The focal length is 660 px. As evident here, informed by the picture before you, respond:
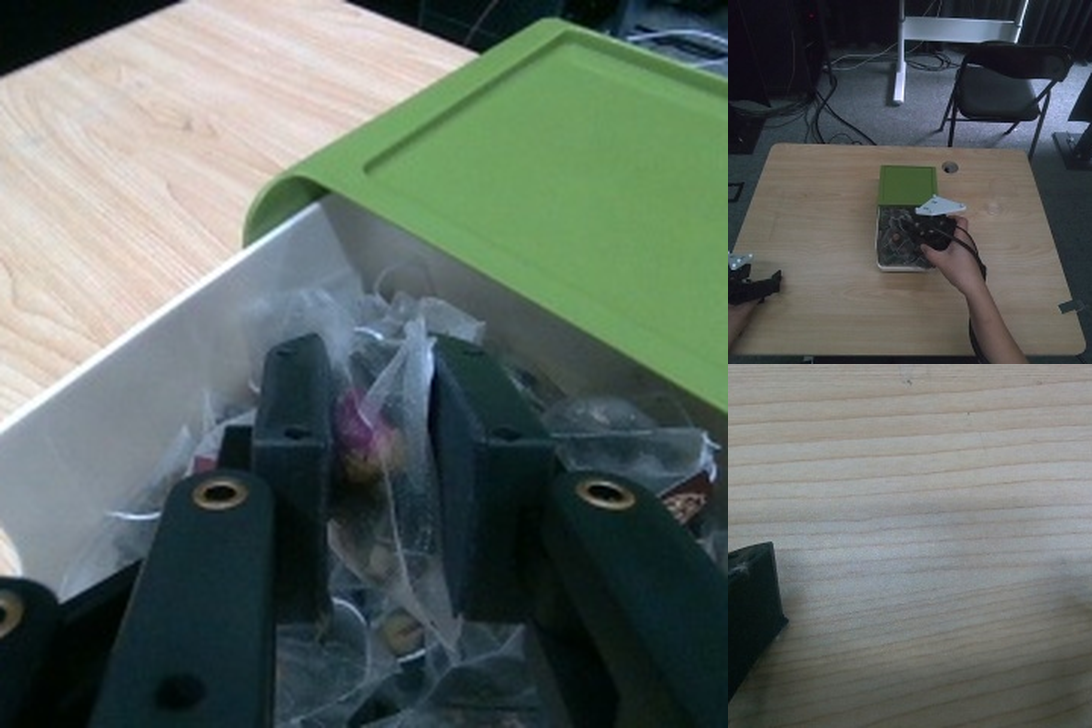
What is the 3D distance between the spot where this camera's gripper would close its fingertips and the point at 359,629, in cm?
6.0

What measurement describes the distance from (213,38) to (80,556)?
429 mm

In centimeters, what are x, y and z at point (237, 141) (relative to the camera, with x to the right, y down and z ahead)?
(-7.7, -13.6, 39.5)

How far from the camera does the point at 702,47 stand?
1779mm

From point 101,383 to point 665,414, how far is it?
123mm

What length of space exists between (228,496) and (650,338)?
0.096 m

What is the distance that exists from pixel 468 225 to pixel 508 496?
9.4 cm

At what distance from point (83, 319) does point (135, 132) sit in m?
0.158

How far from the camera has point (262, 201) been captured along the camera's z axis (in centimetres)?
16.0

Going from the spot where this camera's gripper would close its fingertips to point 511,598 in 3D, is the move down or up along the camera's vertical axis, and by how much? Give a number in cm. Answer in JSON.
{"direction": "down", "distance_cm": 2.0}

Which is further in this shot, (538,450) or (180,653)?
(538,450)

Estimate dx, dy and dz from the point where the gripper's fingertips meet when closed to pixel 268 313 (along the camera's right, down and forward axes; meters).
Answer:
(-0.024, -0.022, 0.059)

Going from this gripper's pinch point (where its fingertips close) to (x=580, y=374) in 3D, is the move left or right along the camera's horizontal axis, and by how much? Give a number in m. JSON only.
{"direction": "right", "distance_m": 0.053}

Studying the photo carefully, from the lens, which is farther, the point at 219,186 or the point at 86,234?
the point at 219,186

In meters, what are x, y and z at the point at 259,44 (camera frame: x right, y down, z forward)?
(-0.077, -0.232, 0.472)

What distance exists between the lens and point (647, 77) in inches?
8.29

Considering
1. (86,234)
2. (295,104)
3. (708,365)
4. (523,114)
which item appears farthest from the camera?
(295,104)

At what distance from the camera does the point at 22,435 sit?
132 mm

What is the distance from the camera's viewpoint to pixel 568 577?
0.218ft

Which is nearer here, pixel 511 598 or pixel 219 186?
pixel 511 598

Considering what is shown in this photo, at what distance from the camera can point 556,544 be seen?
0.070 metres

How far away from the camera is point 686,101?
0.665ft

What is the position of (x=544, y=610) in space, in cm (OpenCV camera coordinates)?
(1.9, 2.7, 7.3)

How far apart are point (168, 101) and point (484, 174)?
1.039 ft

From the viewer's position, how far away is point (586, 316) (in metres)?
0.137

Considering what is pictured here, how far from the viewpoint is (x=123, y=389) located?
14.9 cm

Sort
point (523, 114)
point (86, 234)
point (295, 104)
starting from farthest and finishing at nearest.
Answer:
1. point (295, 104)
2. point (86, 234)
3. point (523, 114)
